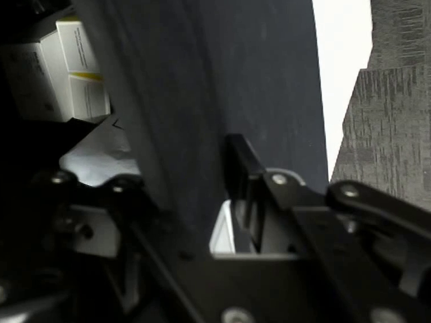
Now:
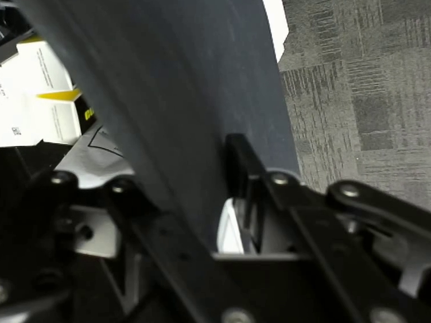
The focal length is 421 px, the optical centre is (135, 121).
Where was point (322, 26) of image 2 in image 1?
[407, 26]
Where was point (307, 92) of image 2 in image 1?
[379, 96]
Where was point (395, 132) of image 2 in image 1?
out of view
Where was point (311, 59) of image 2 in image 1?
[388, 61]
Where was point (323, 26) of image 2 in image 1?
[409, 25]
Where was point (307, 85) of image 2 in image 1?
[380, 89]
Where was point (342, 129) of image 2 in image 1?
[412, 140]
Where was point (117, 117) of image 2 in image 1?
moved
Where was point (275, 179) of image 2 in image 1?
on the gripper
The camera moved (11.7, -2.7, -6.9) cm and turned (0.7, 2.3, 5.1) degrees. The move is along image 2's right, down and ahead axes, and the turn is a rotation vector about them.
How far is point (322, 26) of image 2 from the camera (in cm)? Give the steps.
In image 1: (407, 26)
Lens distortion: small
Without the rotation = (407, 26) rotated by (-0.7, -2.3, -5.1) degrees = (374, 11)
Disparity in x = 374 - 322 = 52 px
Pixels from centre = 374 - 135 = 239 px
Depth = (focal length * move right - pixels from centre * move ahead) / disparity = (421 * 11.7 - 239 * (-6.9)) / 52 = (4925.7 - (-1649.1)) / 52 = 6574.8 / 52 = 126.4 cm
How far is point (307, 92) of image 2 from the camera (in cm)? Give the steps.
In image 1: (379, 96)
Lens distortion: small
Without the rotation = (379, 96) rotated by (-0.7, -2.3, -5.1) degrees = (354, 81)
Disparity in x = 354 - 307 = 47 px
Pixels from centre = 354 - 135 = 219 px
Depth = (focal length * move right - pixels from centre * move ahead) / disparity = (421 * 11.7 - 219 * (-6.9)) / 47 = (4925.7 - (-1511.1)) / 47 = 6436.8 / 47 = 137.0 cm
